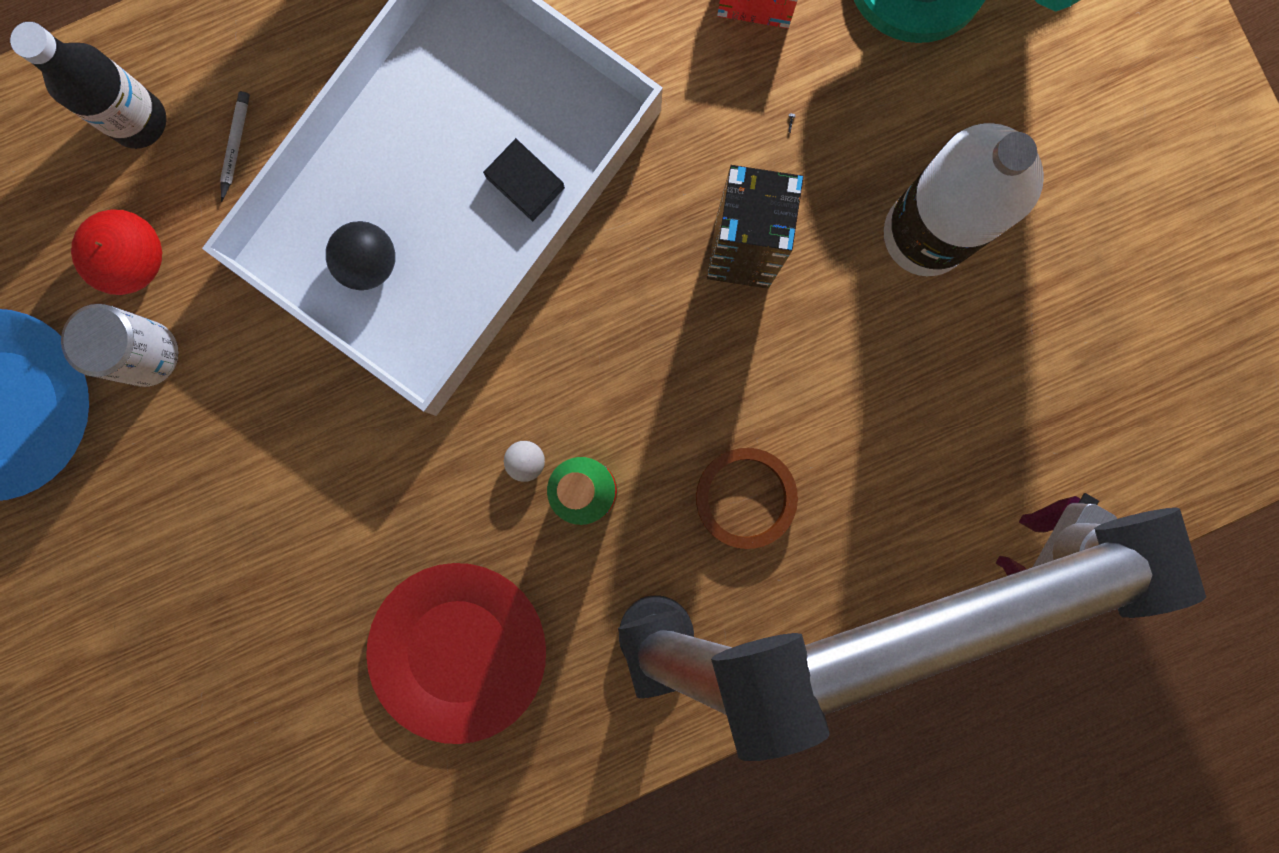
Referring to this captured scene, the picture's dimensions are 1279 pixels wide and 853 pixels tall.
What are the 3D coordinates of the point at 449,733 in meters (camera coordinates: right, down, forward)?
(-0.185, 0.298, 1.265)

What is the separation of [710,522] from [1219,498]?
0.505 m

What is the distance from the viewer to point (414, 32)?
1310 millimetres

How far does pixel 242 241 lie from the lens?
1286 mm

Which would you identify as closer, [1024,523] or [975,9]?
[1024,523]

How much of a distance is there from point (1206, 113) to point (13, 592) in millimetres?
1280

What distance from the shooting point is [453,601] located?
4.203ft

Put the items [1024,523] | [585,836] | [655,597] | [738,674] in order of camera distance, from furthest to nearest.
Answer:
1. [585,836]
2. [655,597]
3. [1024,523]
4. [738,674]

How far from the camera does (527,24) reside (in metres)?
1.311

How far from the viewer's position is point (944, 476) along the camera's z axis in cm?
129.1

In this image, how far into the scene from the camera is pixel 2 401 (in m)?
1.291

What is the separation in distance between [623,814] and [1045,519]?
4.012 feet

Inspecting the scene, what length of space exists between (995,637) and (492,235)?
694mm

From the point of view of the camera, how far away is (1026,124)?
1.308 m

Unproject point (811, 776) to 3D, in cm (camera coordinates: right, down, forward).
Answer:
(28.4, 57.7, 214.9)

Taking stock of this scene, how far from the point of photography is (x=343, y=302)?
129.7 cm

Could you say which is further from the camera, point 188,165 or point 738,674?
point 188,165
